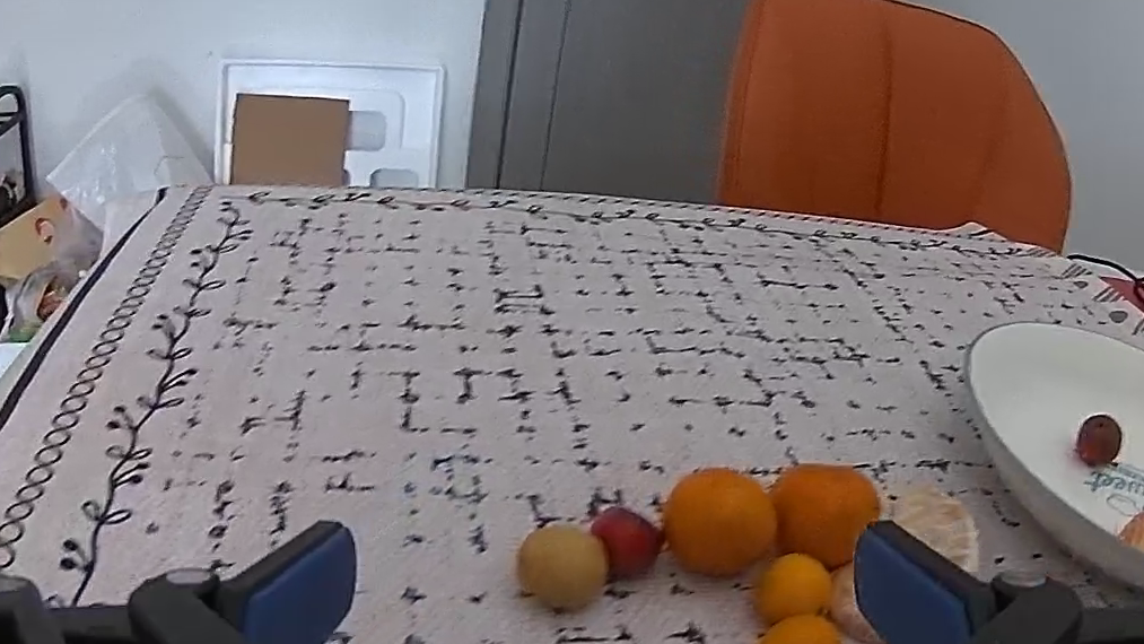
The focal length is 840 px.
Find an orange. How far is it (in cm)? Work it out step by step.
Pixel: (721, 513)
Opposite edges: (663, 523), (776, 523)
Apparent size = 776 - 663 = 113 px
Real size ≈ 3.7 cm
Depth = focal length * real size / apparent size = 840 * 3.7 / 113 = 27.5 cm
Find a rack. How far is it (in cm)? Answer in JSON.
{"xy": [6, 110], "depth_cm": 139.7}
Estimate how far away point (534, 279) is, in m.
0.444
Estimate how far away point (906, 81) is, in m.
0.882
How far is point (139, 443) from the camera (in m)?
0.276
